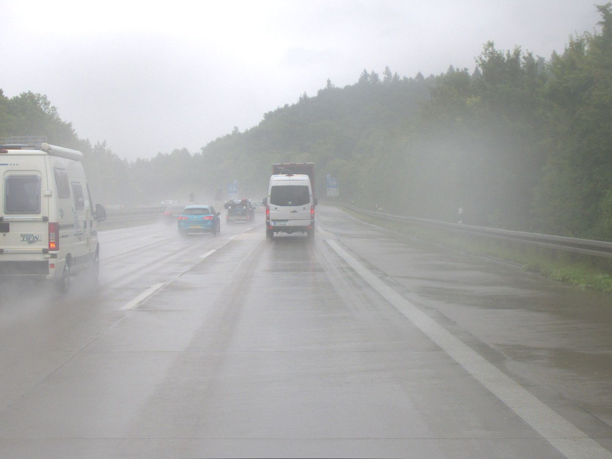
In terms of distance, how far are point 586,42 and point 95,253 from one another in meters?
26.3

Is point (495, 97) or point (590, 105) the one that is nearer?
point (590, 105)

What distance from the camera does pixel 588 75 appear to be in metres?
42.3

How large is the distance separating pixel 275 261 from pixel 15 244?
32.2 metres

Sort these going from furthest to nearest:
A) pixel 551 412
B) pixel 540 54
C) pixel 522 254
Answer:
pixel 540 54, pixel 522 254, pixel 551 412

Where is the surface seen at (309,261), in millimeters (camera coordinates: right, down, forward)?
(133, 1254, 52081)

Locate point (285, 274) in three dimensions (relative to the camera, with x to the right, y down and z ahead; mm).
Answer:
(-803, 1745, 51857)

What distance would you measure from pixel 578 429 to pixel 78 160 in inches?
594

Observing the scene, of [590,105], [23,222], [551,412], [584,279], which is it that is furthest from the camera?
[590,105]

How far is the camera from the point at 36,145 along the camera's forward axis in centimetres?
2014

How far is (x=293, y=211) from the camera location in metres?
52.0

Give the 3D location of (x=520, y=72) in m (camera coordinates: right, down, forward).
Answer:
(11.36, -8.29, 69.75)

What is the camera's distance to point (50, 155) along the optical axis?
796 inches

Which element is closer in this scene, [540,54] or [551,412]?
[551,412]

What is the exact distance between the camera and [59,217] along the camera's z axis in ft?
66.1

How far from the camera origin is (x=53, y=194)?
2003cm

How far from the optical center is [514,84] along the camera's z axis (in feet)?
228

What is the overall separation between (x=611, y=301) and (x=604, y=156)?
1990cm

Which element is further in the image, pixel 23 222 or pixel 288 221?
pixel 288 221

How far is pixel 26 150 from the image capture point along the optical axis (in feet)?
66.3

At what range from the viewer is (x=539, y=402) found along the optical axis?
404 inches

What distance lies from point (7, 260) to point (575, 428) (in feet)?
40.8

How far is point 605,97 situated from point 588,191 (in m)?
3.34
